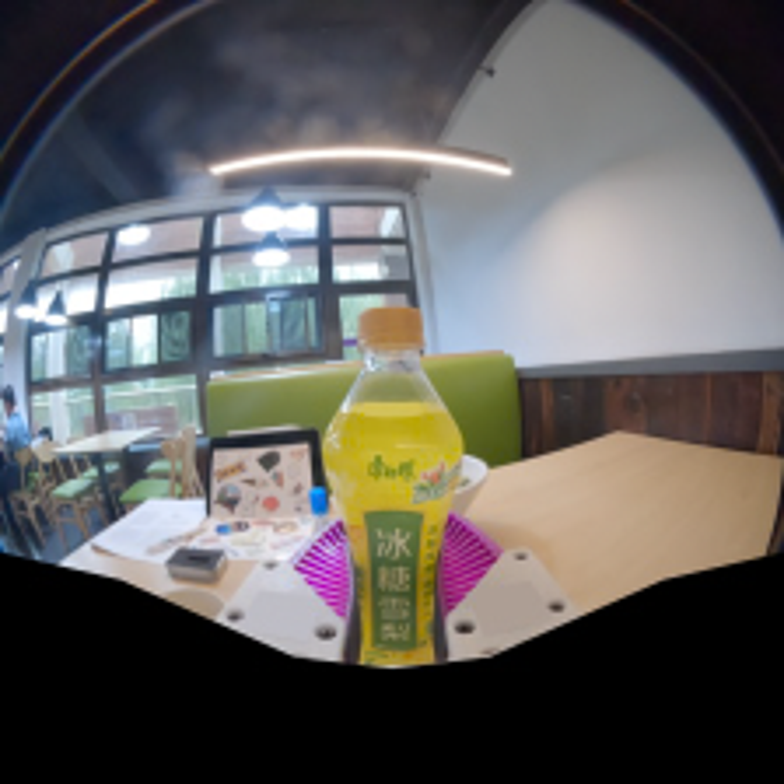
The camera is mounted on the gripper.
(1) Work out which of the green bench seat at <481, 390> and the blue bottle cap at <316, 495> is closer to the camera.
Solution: the blue bottle cap
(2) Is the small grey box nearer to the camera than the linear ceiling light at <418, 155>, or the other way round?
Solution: the small grey box
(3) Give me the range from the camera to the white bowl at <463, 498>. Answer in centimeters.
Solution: approx. 36cm
